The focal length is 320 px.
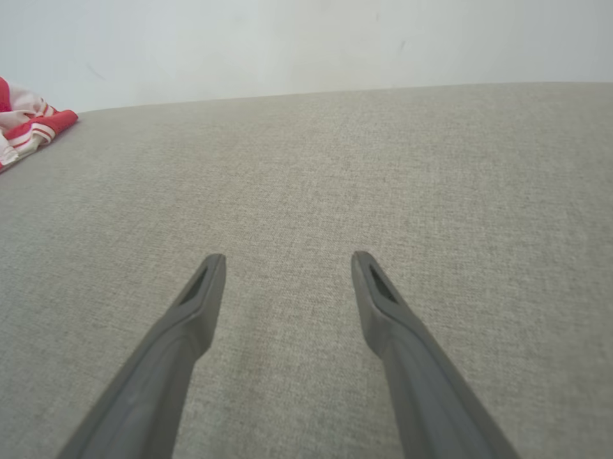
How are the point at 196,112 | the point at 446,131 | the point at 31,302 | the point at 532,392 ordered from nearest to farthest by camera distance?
the point at 532,392 < the point at 31,302 < the point at 446,131 < the point at 196,112

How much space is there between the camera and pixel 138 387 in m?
0.060

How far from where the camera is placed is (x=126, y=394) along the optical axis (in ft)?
0.192

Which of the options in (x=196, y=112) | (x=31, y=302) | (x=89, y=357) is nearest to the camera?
(x=89, y=357)

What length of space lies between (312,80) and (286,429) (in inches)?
19.78

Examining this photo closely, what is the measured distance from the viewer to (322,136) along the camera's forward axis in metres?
0.239

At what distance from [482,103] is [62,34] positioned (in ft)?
2.460

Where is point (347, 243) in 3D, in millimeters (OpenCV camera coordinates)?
(20, 7, 154)

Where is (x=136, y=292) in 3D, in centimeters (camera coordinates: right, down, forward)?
(-8.7, 3.3, 15.6)

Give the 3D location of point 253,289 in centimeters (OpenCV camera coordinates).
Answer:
(-2.5, 2.8, 14.4)

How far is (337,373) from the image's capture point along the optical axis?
0.368 feet

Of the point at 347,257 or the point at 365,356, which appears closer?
the point at 365,356

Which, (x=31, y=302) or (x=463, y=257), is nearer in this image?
(x=463, y=257)

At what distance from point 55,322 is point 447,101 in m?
0.307

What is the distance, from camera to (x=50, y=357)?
140 mm

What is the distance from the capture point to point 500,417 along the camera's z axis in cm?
9.4

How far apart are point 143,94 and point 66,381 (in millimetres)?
635

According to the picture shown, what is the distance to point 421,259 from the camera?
140mm

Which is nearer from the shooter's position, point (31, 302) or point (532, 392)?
point (532, 392)

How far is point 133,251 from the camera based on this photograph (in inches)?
7.01

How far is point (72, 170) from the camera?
0.276 metres

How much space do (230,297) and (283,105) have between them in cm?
22.9

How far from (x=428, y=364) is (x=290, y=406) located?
0.062 m
